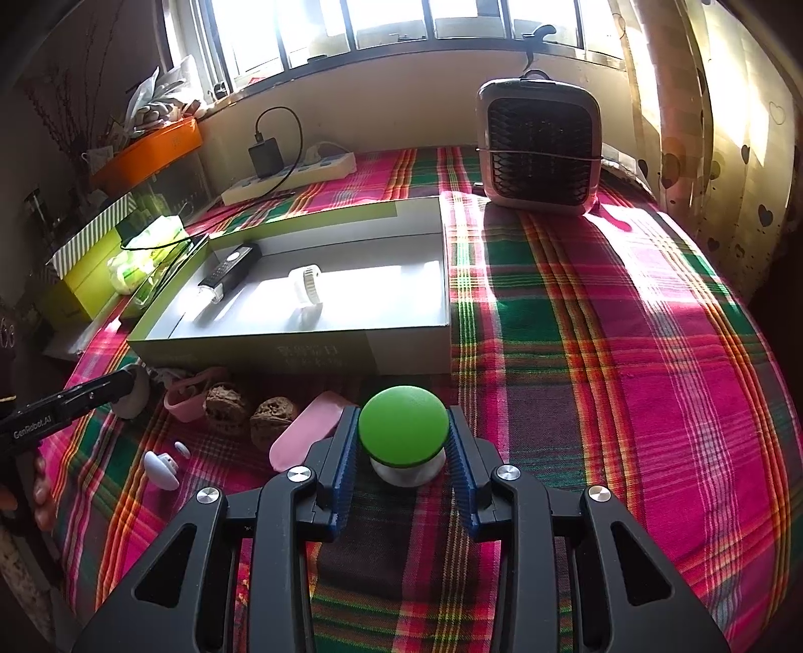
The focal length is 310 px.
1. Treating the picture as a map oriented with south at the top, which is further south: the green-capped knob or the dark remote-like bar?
The dark remote-like bar
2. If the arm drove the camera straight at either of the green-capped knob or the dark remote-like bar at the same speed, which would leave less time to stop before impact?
The green-capped knob
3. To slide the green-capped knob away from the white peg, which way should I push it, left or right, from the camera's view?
Right
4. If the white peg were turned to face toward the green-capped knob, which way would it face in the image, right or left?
Right
